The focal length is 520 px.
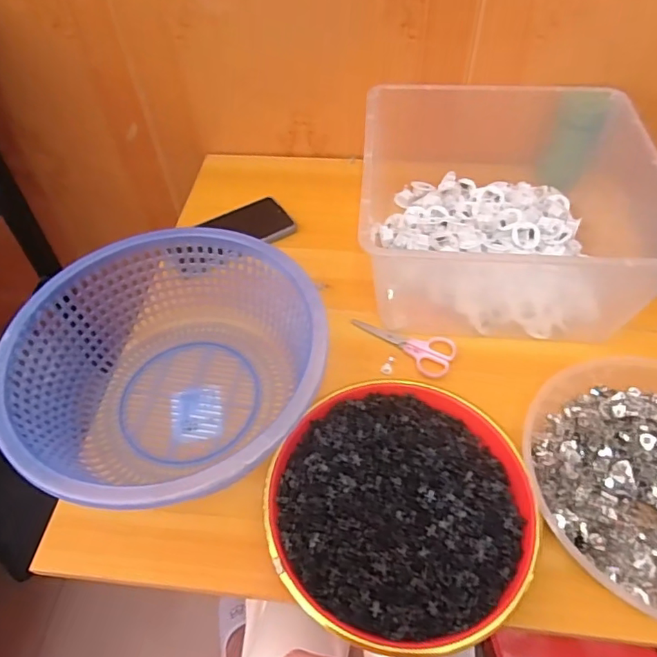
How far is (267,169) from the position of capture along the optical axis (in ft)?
2.569

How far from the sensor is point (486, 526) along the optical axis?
42.6cm

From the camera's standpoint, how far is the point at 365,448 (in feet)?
1.508

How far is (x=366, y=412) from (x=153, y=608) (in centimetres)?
59.8

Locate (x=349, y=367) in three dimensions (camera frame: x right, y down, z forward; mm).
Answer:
(22, 40, 540)

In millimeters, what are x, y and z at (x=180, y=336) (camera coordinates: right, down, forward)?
(-164, 9, 574)

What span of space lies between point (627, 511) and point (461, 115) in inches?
19.72

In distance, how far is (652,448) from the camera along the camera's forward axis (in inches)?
17.96

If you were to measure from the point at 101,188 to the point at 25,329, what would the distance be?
510mm

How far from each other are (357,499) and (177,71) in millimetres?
615

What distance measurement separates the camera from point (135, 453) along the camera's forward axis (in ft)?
1.594

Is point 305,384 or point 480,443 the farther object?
point 480,443

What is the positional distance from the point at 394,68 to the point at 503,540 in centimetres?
56.2

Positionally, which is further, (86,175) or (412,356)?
(86,175)

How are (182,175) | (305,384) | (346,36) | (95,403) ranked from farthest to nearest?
(182,175) > (346,36) > (95,403) > (305,384)

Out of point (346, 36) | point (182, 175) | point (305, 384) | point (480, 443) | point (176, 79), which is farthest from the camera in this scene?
point (182, 175)

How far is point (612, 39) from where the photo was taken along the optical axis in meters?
0.621

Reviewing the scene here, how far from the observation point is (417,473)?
44.8cm

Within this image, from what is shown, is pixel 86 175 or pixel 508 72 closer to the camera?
pixel 508 72

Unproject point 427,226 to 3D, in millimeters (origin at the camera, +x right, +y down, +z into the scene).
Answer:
(120, -124, 630)

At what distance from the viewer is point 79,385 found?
520 millimetres

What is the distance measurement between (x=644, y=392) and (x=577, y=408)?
70 mm

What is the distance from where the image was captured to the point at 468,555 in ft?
1.360
